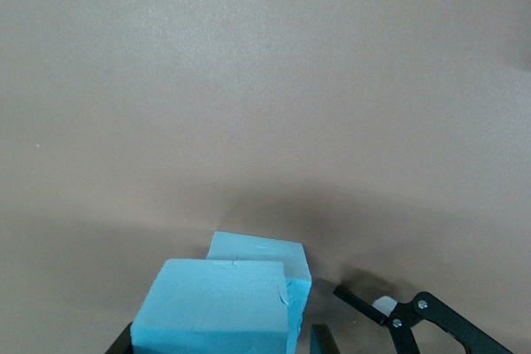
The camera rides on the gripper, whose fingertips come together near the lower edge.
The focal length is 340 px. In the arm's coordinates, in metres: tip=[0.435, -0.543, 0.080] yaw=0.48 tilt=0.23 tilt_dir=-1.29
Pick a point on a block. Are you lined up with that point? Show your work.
Block: at (209, 327)
Spot straight below the gripper: (229, 337)
Gap right in the image ~ -0.005 m
Gap up in the image ~ 0.023 m
Image right, in the arm's axes = (cos(yaw), sin(yaw)) = (cos(0.48), sin(0.48)) = (0.887, 0.462)
Image up, in the arm's axes = (-sin(yaw), cos(yaw)) = (-0.462, 0.887)
Move = gap right * image right + gap up * image up = -0.005 * (0.887, 0.462) + 0.023 * (-0.462, 0.887) = (-0.015, 0.018) m
New position = tip + move = (0.435, -0.543) + (-0.015, 0.018) = (0.420, -0.525) m
Length of the move = sqrt((-0.015)**2 + 0.018**2) = 0.023 m
Lined up (within 0.02 m)? 0.023 >= 0.02, so no
